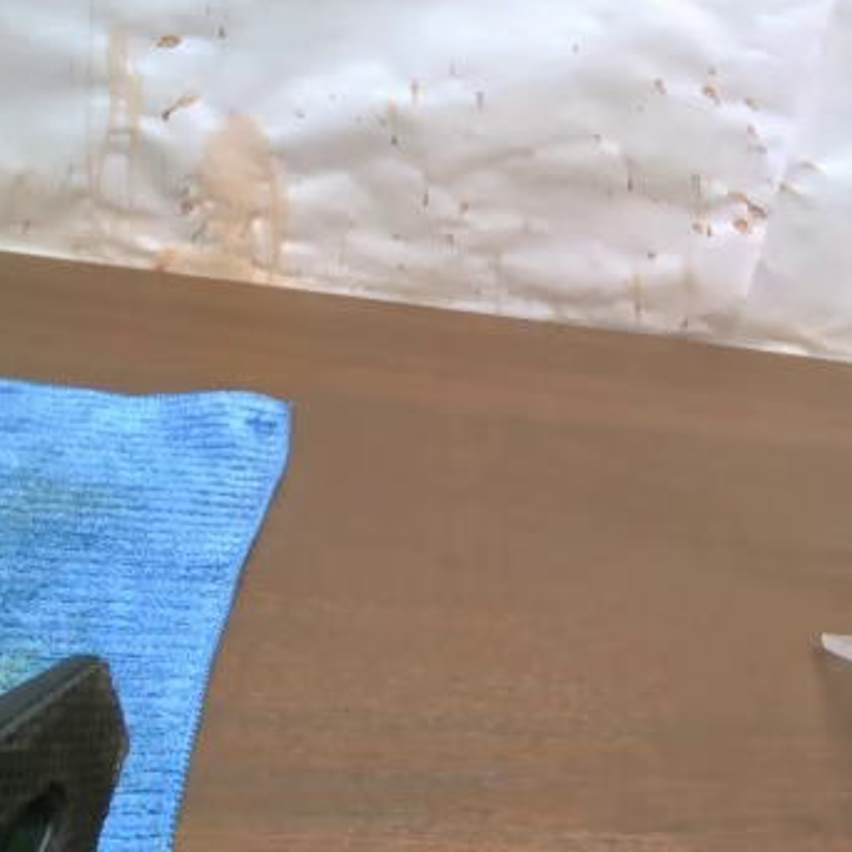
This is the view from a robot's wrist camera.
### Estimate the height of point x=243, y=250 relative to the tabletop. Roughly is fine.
21 millimeters

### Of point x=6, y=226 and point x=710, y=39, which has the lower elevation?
point x=6, y=226

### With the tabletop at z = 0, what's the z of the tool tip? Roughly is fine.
171 millimeters

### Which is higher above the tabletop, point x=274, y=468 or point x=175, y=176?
point x=175, y=176

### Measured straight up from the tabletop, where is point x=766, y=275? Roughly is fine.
59 millimeters

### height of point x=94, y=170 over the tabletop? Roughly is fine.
66 millimeters

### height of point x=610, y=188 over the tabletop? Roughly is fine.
107 millimeters

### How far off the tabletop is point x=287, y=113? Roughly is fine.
124 millimeters

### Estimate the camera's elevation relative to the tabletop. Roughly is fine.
249 millimeters

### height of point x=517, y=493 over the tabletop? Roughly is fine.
0 millimeters

